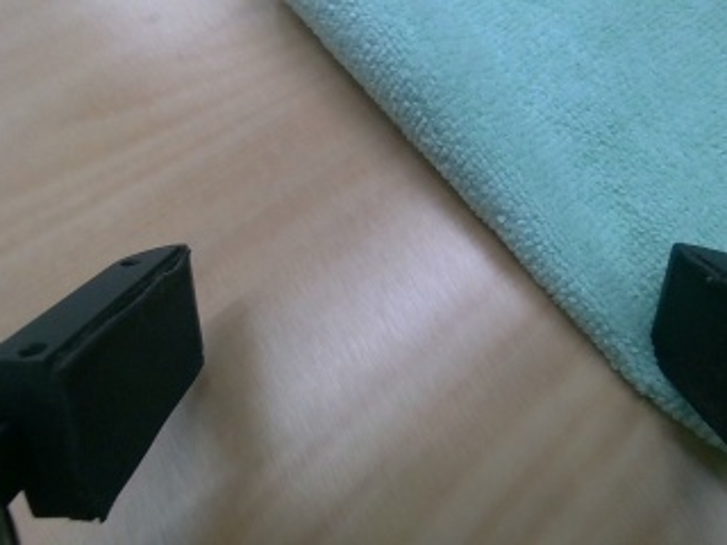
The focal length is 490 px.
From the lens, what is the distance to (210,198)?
120 millimetres

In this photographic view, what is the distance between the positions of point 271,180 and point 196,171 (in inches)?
0.75

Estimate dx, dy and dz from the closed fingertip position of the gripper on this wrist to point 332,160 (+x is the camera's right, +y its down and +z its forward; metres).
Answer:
(-0.025, -0.029, 0.011)

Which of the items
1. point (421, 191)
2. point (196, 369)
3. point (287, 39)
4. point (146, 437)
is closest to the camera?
point (146, 437)

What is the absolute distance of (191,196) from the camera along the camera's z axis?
4.74 inches

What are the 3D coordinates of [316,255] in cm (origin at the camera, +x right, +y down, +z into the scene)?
(-1.0, -0.4, 11.2)

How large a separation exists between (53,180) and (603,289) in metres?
0.128

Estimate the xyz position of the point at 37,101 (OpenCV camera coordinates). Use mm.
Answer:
(-86, -46, 136)

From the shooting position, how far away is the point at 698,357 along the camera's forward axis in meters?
0.075

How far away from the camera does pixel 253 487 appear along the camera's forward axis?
9.4 centimetres

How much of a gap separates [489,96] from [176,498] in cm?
10.1

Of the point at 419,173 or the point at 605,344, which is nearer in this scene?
the point at 605,344

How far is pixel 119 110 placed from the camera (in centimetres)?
13.2

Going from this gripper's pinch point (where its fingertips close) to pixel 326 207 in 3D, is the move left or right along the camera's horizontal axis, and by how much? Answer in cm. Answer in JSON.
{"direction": "left", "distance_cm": 2.6}

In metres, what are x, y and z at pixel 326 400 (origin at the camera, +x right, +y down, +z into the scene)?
(-0.007, 0.026, 0.099)

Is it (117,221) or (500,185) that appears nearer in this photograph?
(500,185)

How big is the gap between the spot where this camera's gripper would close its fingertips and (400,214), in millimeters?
18

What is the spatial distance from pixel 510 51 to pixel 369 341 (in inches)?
2.91

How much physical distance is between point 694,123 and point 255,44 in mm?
112

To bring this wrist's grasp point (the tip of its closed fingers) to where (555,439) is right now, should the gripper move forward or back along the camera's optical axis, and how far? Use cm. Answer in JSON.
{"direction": "back", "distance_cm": 1.8}

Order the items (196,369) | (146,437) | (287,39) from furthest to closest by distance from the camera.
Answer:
(287,39) → (196,369) → (146,437)

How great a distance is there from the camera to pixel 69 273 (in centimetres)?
11.5

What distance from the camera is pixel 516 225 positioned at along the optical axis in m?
0.094

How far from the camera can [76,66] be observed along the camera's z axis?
140mm

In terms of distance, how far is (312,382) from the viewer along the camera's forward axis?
0.331 ft

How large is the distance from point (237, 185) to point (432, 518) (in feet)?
0.278

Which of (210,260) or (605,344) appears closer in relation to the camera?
(605,344)
